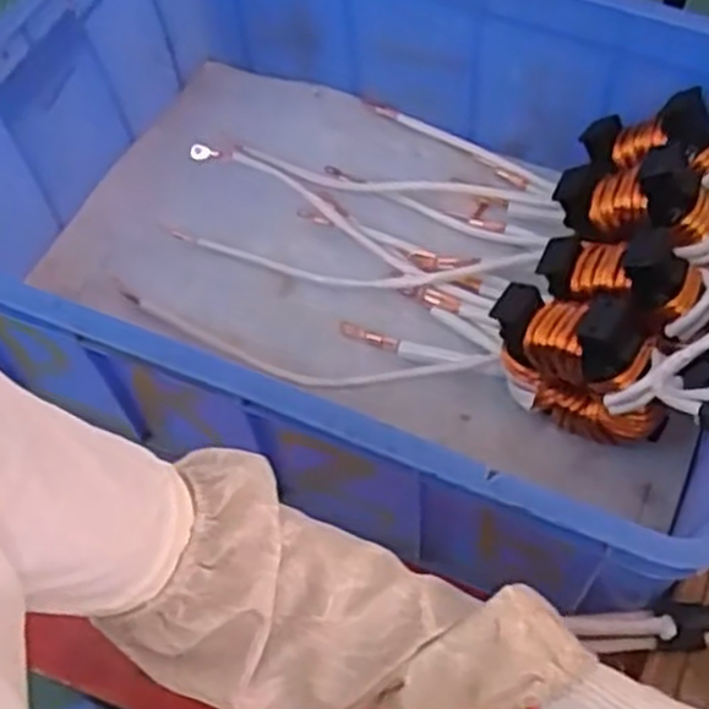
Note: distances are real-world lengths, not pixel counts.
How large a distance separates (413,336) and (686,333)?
0.226 meters

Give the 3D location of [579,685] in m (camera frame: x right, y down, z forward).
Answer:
(0.110, 0.161, 0.424)

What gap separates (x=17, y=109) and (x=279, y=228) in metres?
0.221

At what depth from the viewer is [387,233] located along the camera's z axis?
822 mm

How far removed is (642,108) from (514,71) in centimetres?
11.3

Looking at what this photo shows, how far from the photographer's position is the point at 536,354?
633 mm

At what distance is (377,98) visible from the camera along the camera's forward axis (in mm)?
878

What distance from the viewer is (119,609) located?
402mm

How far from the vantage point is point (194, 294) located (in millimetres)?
806

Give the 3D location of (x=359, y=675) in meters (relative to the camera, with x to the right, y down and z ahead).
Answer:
(0.003, 0.156, 0.433)

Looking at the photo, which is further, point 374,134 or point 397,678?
point 374,134

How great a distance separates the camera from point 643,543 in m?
0.463

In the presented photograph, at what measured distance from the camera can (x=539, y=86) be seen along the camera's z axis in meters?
0.777

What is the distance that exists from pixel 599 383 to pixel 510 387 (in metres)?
0.097

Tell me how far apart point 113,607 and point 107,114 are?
21.52 inches

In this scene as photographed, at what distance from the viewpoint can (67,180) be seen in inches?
31.66

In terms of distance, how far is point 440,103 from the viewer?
848 mm

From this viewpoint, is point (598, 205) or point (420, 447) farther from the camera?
point (598, 205)

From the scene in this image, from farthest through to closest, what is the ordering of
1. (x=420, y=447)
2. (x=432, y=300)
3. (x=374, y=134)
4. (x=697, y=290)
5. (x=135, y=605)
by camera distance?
1. (x=374, y=134)
2. (x=432, y=300)
3. (x=697, y=290)
4. (x=420, y=447)
5. (x=135, y=605)

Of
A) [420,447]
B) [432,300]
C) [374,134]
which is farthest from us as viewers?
[374,134]

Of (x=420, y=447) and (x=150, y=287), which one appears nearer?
(x=420, y=447)

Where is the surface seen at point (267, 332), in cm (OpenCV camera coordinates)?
(-7.2, -1.8, 78.7)

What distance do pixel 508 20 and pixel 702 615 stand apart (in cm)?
48.2
